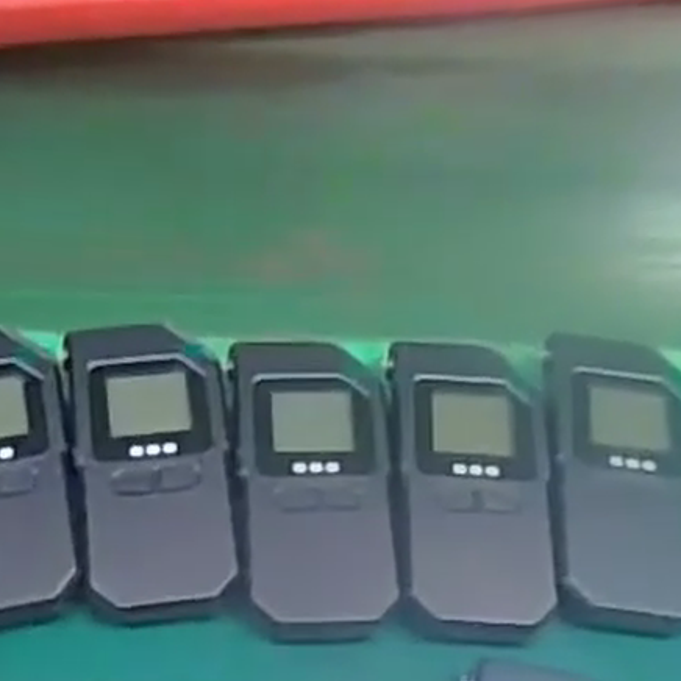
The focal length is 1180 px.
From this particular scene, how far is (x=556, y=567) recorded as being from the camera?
429 millimetres

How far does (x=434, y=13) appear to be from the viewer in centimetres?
64.7

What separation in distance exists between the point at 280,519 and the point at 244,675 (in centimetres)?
5.7

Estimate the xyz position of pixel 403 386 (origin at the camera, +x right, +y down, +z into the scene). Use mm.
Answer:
(24, 18, 463)

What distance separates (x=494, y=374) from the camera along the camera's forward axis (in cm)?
47.6

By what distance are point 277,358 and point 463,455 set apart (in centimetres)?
8.1

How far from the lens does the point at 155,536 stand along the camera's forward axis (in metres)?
0.419

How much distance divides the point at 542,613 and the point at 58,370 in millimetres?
199

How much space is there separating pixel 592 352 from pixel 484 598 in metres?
0.117

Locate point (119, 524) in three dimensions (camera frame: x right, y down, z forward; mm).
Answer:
(-78, 65, 419)

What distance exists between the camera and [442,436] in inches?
17.85

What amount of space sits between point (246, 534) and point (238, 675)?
0.161ft

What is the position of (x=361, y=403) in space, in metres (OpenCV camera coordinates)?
(0.008, 0.024, 0.458)

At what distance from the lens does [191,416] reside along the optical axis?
17.58 inches

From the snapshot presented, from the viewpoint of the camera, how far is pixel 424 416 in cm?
45.7

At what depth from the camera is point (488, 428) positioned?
1.501 feet

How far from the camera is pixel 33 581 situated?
1.331ft
